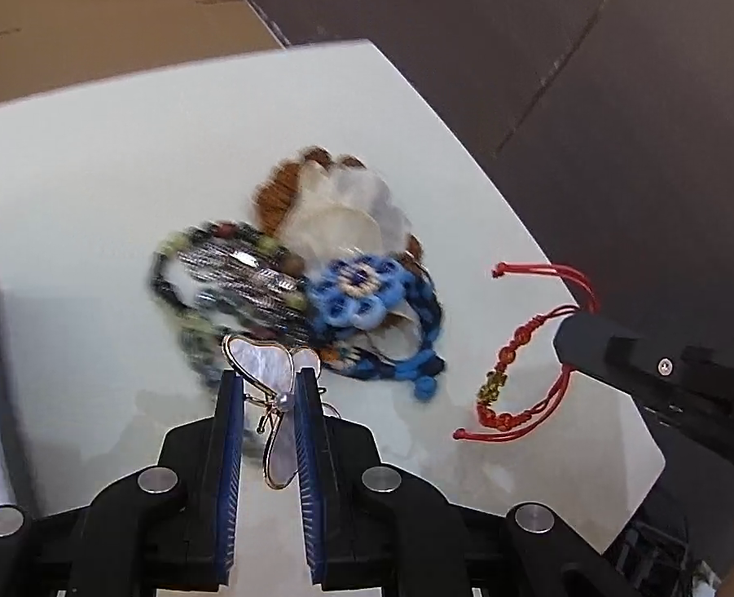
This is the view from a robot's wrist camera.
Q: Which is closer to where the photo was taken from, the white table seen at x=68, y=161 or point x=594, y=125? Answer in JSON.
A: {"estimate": "white table seen at x=68, y=161"}
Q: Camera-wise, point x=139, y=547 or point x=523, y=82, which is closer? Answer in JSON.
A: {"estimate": "point x=139, y=547"}
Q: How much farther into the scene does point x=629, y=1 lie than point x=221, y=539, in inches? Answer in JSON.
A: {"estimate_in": 15.8}
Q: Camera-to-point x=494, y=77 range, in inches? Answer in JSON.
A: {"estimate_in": 26.6}
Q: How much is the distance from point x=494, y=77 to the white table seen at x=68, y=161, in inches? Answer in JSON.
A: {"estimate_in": 24.8}
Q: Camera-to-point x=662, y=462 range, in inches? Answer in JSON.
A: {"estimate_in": 10.7}
